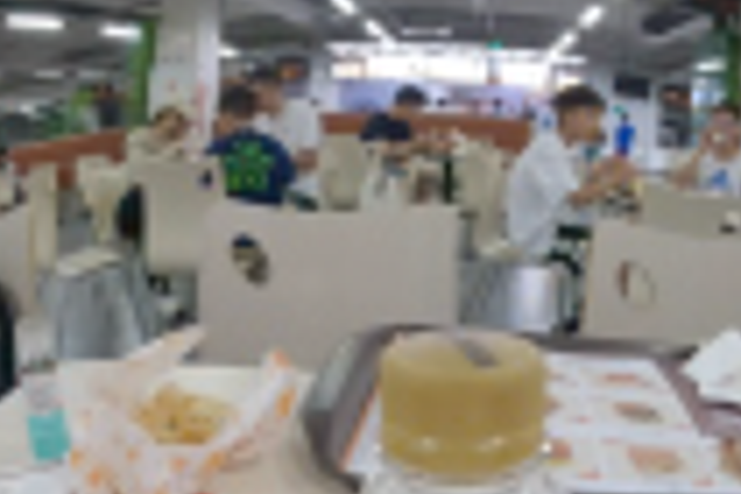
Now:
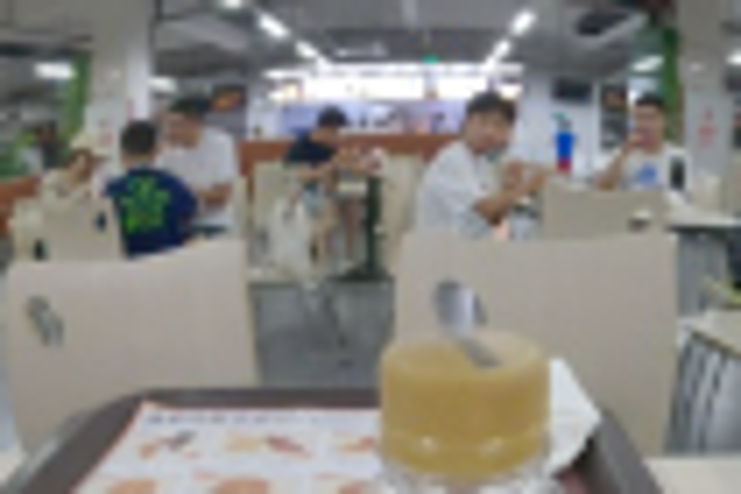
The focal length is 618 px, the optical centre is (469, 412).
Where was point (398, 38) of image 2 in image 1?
[464, 22]
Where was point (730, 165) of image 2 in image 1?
out of view
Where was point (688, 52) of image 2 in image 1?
out of view
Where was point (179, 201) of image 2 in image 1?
[281, 165]
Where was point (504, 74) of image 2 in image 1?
[566, 64]
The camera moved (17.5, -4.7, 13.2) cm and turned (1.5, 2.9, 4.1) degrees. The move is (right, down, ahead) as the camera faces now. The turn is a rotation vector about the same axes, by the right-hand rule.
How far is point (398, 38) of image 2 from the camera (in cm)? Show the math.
Match in image 1: (464, 22)
Lens distortion: too large to triangulate
Estimated depth ≈ 662.9 cm
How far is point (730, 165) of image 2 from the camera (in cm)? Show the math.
Match in image 1: out of view, so can't triangulate
Estimated depth ≈ 573.0 cm
